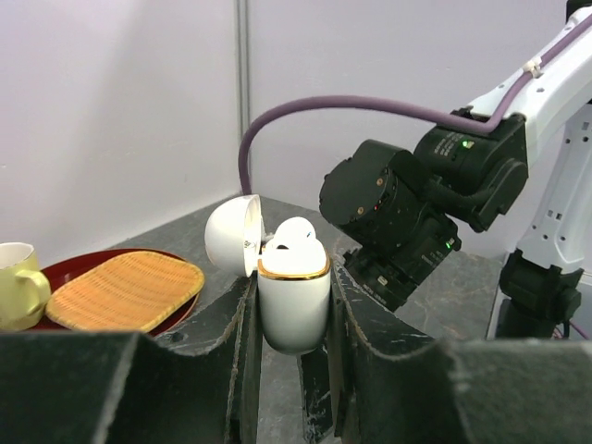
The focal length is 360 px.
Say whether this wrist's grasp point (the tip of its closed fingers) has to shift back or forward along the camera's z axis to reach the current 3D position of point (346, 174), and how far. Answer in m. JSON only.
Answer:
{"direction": "forward", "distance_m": 0.101}

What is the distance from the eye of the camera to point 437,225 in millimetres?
270

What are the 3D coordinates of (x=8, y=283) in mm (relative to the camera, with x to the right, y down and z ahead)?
(-382, 78, 468)

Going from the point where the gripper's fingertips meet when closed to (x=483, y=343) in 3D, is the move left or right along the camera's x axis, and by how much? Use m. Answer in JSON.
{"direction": "right", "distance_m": 0.019}

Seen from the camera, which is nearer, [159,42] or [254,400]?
[254,400]

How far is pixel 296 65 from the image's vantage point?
0.906 m

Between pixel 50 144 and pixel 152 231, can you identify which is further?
pixel 152 231

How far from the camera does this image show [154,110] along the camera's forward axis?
0.801 meters

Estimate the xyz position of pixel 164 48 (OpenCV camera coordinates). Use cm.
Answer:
(-29.8, -38.0, 78.0)

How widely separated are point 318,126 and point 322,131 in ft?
0.058

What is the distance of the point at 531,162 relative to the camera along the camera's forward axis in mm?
296

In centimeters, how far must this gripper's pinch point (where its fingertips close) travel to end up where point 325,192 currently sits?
11.7

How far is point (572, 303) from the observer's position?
0.456 m

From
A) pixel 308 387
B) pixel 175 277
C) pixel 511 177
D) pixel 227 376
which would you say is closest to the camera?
pixel 227 376

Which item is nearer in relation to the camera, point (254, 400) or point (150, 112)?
point (254, 400)

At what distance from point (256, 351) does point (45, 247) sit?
0.743m

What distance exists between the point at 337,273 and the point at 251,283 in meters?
0.032

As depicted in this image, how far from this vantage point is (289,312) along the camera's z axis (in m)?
0.102

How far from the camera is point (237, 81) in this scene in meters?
0.988

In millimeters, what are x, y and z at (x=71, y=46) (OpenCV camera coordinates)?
(-404, -311, 631)

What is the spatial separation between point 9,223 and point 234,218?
702 millimetres

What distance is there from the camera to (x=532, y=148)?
0.946ft

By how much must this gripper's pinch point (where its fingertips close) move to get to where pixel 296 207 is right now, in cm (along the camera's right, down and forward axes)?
(-1.1, -6.2, 83.7)

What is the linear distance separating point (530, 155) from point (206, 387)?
323mm

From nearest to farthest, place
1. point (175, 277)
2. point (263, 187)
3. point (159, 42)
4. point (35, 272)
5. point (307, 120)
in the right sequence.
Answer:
point (35, 272), point (175, 277), point (159, 42), point (307, 120), point (263, 187)

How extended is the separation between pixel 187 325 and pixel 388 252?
198 mm

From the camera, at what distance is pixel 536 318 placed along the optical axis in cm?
48.1
